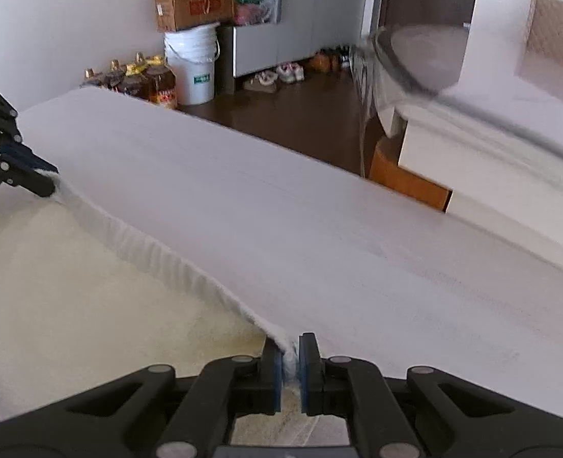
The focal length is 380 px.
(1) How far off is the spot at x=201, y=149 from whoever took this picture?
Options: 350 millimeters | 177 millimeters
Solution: 350 millimeters
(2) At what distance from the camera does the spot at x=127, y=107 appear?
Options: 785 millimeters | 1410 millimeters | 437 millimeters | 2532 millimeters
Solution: 437 millimeters
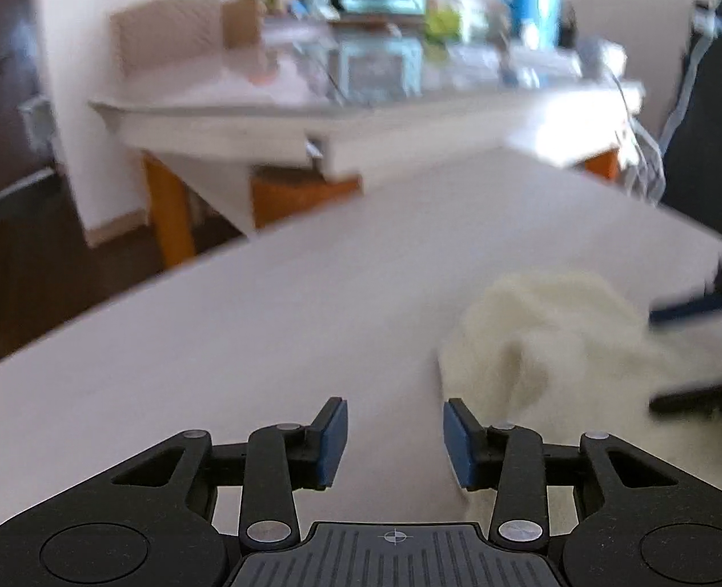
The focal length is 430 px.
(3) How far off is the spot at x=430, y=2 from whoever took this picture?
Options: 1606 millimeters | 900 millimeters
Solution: 1606 millimeters
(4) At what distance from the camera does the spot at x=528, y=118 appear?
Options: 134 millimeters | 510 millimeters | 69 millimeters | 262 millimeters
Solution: 510 millimeters
